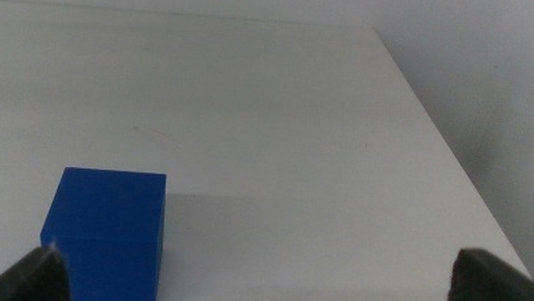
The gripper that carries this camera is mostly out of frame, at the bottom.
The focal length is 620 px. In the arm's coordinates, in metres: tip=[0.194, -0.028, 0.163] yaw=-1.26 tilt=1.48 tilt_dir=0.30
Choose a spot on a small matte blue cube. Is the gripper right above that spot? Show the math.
Small matte blue cube: at (105, 240)
Going straight down, the gripper lands: below the picture
Offset right in the picture ≈ -0.053 m
Offset up in the picture ≈ 0.126 m
Picture right, in the arm's axes = (cos(yaw), sin(yaw)) = (cos(-1.26), sin(-1.26)) = (0.306, -0.952)
Picture up, in the arm's axes = (-sin(yaw), cos(yaw)) = (0.952, 0.306)
Move = offset right × picture right + offset up × picture up = -0.053 × (0.306, -0.952) + 0.126 × (0.952, 0.306) = (0.104, 0.089) m
New position = tip + move = (0.194, -0.028) + (0.104, 0.089) = (0.298, 0.061) m
Length of the move = √(0.104² + 0.089²) = 0.137 m
Lined up (within 0.02 m)? 0.137 ≥ 0.02, so no
